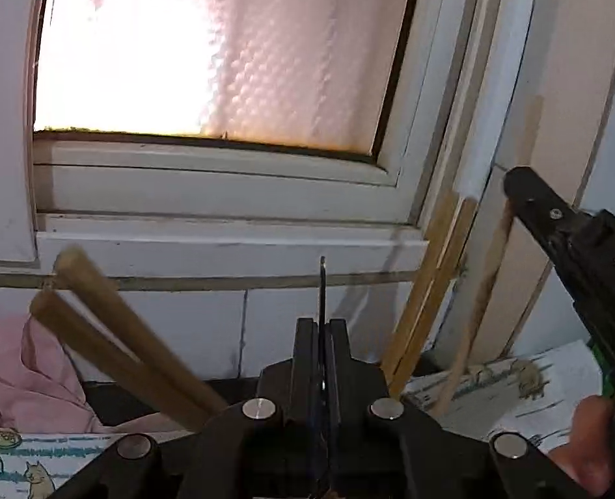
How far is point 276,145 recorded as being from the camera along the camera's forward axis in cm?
35.3

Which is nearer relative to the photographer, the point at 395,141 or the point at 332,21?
the point at 332,21

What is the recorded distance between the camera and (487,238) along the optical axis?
33.4cm

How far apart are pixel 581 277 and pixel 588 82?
19.9cm

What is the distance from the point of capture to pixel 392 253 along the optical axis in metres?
0.344

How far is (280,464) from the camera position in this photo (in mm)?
70

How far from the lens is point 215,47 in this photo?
0.950 feet

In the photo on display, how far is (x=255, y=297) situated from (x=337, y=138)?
0.559ft

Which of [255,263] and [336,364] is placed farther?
[255,263]

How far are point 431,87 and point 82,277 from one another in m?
0.344

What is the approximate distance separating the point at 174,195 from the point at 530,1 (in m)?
0.348

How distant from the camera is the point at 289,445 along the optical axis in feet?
0.244

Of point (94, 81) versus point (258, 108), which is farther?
point (258, 108)

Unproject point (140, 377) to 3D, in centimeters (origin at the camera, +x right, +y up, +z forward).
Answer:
(-4.2, -3.3, 9.2)

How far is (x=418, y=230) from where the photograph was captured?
377mm

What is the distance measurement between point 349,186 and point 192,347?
19.9 cm

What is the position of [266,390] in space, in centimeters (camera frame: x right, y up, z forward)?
(-1.0, -3.4, 9.2)

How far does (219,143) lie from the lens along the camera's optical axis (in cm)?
33.0

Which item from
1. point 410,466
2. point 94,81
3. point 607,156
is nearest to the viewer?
point 410,466

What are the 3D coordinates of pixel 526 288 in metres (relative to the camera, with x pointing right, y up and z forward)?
(0.177, -0.033, 0.289)

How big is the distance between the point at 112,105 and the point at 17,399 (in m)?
0.240

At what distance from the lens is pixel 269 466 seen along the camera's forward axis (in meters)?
0.069

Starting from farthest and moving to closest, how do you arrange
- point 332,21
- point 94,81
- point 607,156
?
point 332,21 → point 94,81 → point 607,156
